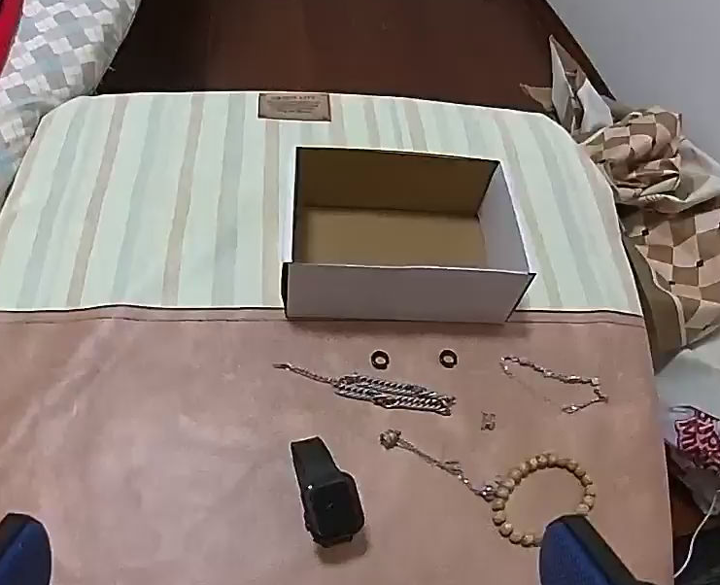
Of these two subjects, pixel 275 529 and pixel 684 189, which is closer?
pixel 275 529

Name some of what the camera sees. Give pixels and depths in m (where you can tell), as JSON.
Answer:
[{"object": "small table", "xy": [171, 560], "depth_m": 0.346}, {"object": "wooden bead bracelet", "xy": [545, 497]}, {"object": "small earring", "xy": [487, 424], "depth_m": 0.427}, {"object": "black smartwatch", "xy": [328, 503], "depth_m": 0.337}, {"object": "thin gold chain", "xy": [555, 382]}, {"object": "empty white cardboard box", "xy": [404, 292], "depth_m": 0.440}]

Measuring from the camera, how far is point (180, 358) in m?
0.429

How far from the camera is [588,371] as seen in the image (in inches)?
18.45

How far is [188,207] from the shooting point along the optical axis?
0.512 m

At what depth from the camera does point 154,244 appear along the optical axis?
485 millimetres

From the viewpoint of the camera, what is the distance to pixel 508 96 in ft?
4.722

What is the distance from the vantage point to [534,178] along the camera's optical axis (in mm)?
586

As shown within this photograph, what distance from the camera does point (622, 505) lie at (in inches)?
15.97

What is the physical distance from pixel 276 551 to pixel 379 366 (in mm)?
157

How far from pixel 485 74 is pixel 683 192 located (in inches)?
28.97

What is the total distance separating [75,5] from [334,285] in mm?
599

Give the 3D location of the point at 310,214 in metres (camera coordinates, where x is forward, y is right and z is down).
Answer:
(0.521, -0.043, -0.069)

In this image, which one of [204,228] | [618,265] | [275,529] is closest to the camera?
[275,529]

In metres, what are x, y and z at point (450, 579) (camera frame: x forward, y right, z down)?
(0.362, 0.064, 0.189)

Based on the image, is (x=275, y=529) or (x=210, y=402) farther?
(x=210, y=402)

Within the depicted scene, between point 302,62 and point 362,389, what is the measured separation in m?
1.185

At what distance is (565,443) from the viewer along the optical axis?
1.409 ft
